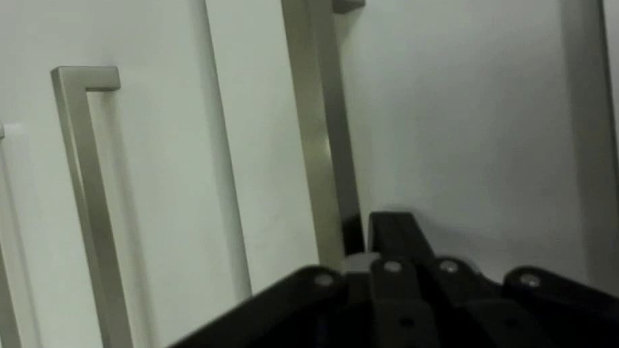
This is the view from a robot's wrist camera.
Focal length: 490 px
- distance from the spot at pixel x=284, y=93 to the bar handle at pixel x=313, y=108: 0.040 m
- camera proximity the spot at pixel x=323, y=164 vs the spot at pixel x=194, y=322: The spot at pixel x=323, y=164
- distance between the spot at pixel x=464, y=269 and the spot at pixel x=194, y=322: 0.175 m
- the spot at pixel x=358, y=33–the spot at pixel x=141, y=94 distance: 0.139 m
- the bar handle at pixel x=313, y=108 or the spot at pixel x=141, y=94 farther away: The spot at pixel x=141, y=94
- the spot at pixel x=464, y=269 or the spot at pixel x=358, y=33 nearer camera: The spot at pixel x=464, y=269
- the spot at pixel x=284, y=93 camera depth: 0.194 m
- lens-to-spot at pixel x=325, y=240 distance: 0.162 m
